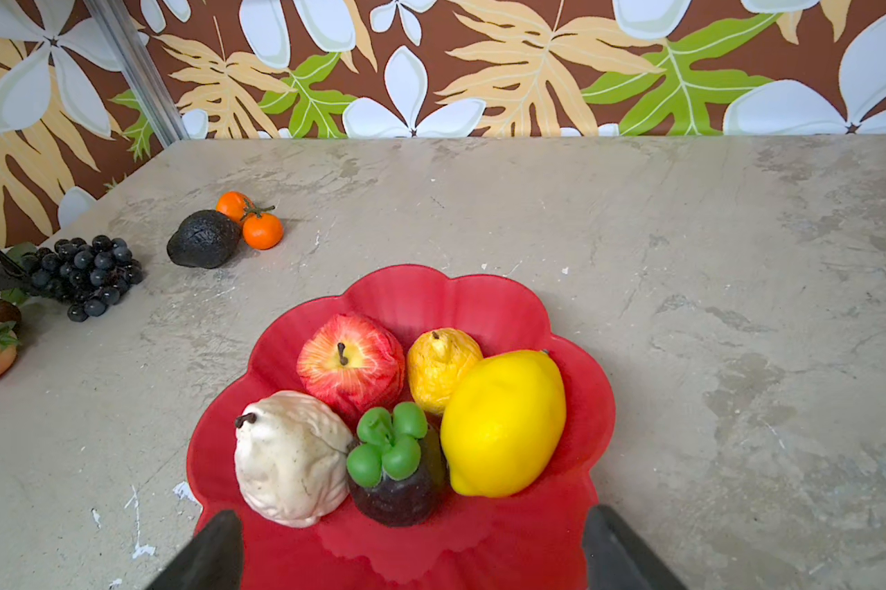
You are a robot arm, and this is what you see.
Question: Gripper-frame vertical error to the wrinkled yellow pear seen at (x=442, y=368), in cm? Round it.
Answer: down: 10 centimeters

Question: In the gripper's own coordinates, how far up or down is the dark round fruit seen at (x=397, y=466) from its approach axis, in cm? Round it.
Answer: down: 11 centimeters

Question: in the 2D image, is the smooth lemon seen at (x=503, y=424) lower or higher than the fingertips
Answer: higher

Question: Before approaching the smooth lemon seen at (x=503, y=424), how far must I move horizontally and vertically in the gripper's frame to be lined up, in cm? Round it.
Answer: right: 5 centimeters; down: 9 centimeters

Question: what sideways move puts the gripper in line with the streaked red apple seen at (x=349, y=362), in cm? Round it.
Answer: left: 4 centimeters

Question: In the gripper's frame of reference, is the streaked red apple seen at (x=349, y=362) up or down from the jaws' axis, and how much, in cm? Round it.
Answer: down: 10 centimeters

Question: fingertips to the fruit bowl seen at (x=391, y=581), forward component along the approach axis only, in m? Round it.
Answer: 0.10 meters

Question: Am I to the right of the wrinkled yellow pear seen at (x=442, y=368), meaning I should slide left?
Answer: no

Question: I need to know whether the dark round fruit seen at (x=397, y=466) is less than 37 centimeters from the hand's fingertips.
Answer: yes

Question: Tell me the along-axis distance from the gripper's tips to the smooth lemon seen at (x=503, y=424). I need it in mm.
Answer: 126 millimeters

